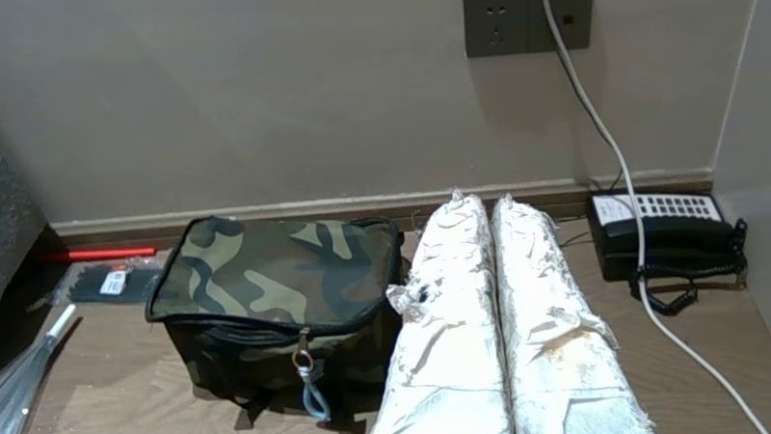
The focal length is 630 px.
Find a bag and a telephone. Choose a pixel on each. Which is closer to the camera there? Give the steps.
Bag: pixel (272, 310), depth ≈ 78.2 cm
Telephone: pixel (696, 245), depth ≈ 94.4 cm
Comparison: 78.2 < 94.4
Answer: bag
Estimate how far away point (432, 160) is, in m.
1.021
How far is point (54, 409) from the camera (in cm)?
91.6
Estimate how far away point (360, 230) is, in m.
0.870
